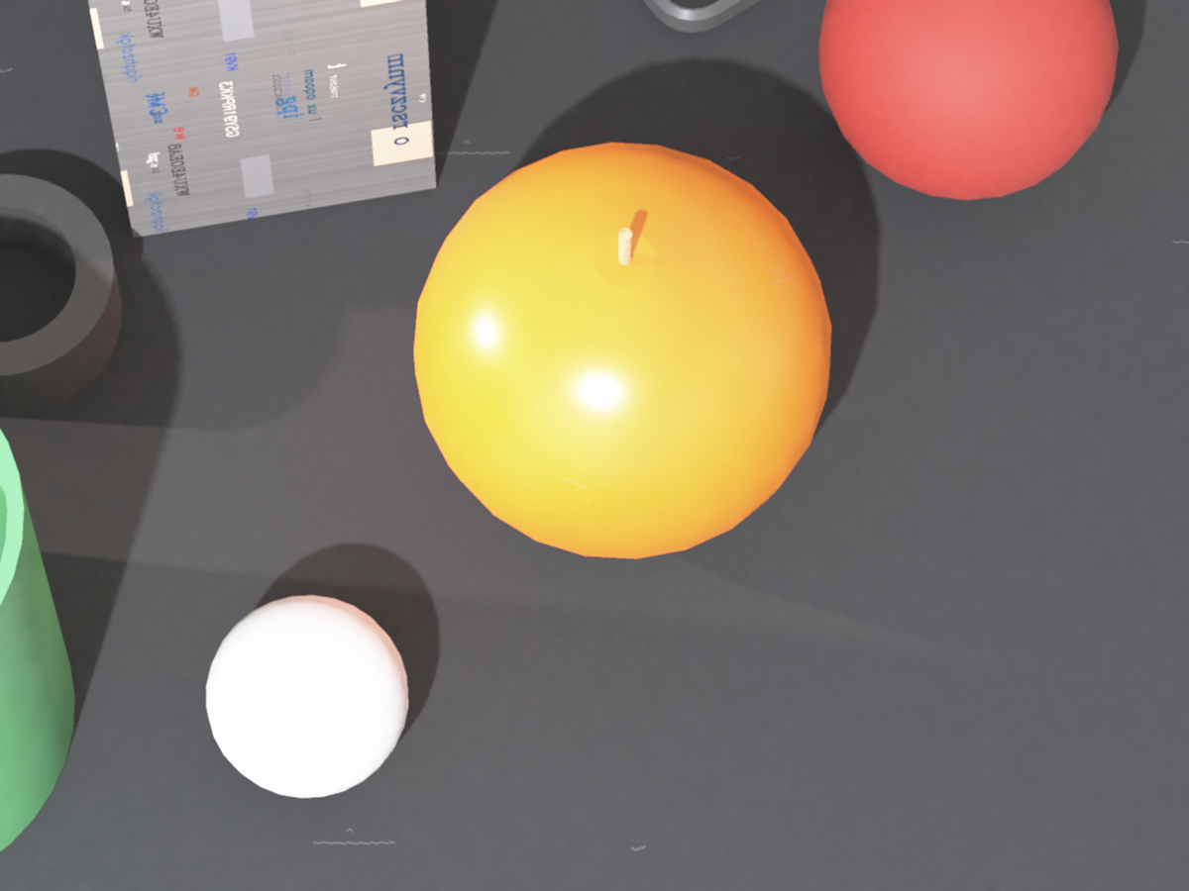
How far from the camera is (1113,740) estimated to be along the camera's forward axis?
0.87 m

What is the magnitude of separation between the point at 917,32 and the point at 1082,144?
1.87 inches

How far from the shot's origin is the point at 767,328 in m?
0.83

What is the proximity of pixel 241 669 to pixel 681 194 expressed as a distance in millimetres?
126

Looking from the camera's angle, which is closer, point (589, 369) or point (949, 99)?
point (589, 369)

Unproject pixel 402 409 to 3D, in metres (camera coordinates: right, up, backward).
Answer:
(-0.040, 0.008, -0.901)

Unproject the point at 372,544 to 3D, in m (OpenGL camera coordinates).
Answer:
(-0.046, -0.021, -0.888)

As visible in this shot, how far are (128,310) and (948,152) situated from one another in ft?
0.58

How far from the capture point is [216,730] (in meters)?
0.84

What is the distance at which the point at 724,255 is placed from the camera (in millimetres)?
834

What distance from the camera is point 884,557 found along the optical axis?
88.7 centimetres

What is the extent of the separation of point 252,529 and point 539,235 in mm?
100

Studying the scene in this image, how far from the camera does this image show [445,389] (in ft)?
2.77

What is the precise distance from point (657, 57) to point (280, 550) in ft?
0.47

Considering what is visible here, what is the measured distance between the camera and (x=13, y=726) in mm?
821

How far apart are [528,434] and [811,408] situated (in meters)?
0.06

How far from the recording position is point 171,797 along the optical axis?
0.86m

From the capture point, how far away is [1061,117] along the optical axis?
0.89m

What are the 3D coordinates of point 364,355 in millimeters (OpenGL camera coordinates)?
(-48, 19, -907)
